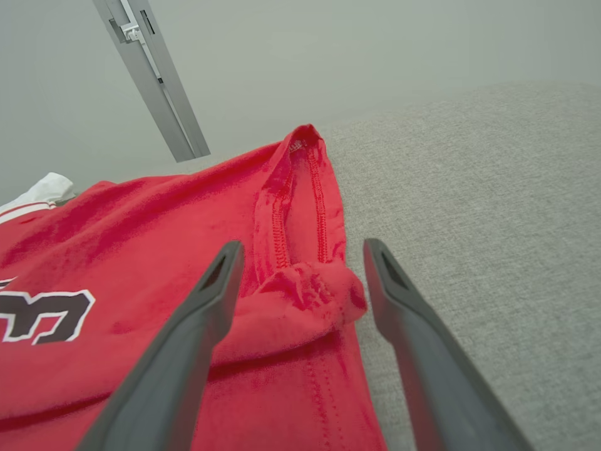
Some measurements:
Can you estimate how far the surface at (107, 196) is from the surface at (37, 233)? About 5.6 centimeters.
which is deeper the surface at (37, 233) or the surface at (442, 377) The surface at (37, 233).
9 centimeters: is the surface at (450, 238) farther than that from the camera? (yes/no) Yes.
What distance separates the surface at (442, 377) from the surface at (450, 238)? About 11.8 centimeters.
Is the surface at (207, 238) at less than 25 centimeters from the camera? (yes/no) Yes.
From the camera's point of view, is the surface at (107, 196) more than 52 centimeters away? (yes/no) No.
